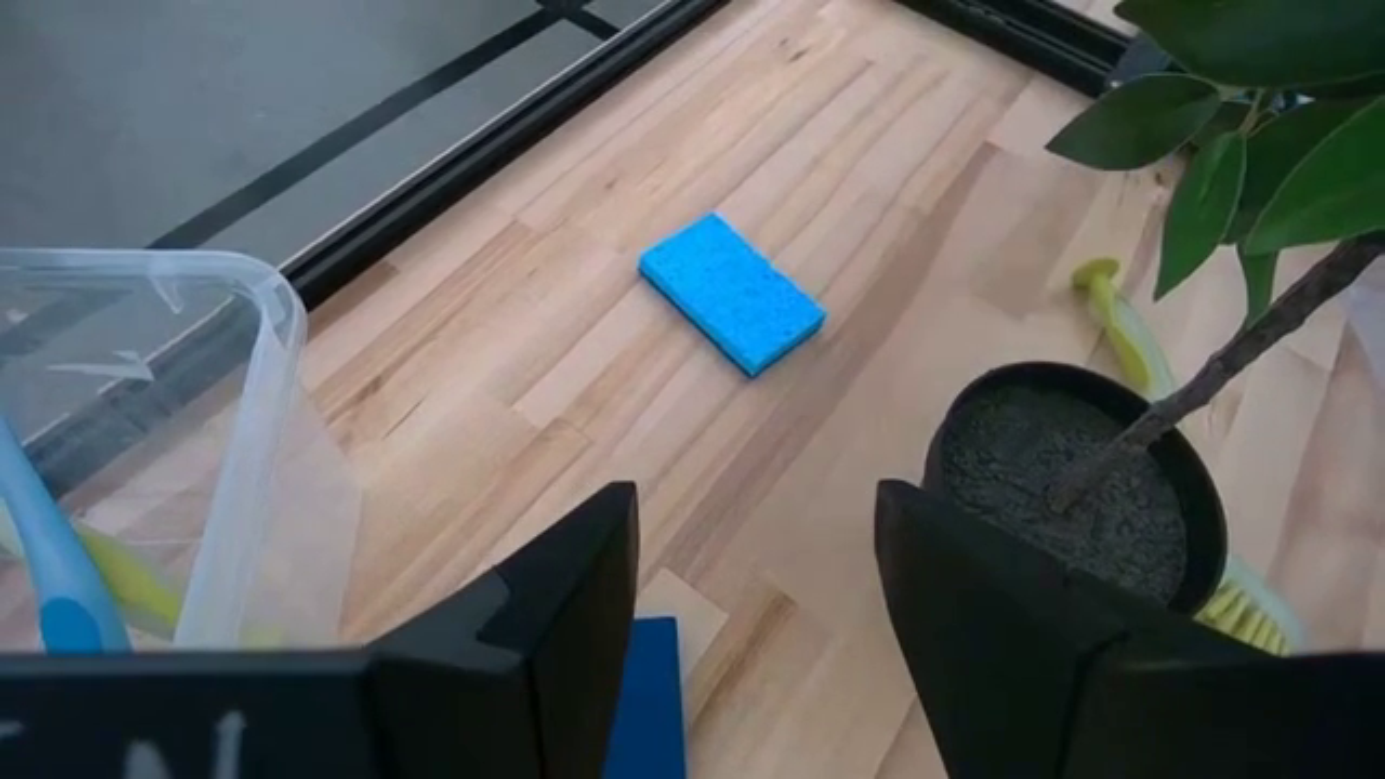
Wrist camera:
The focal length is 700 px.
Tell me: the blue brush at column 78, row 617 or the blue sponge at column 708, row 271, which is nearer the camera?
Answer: The blue brush.
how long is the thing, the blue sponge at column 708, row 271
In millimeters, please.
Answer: 103 mm.
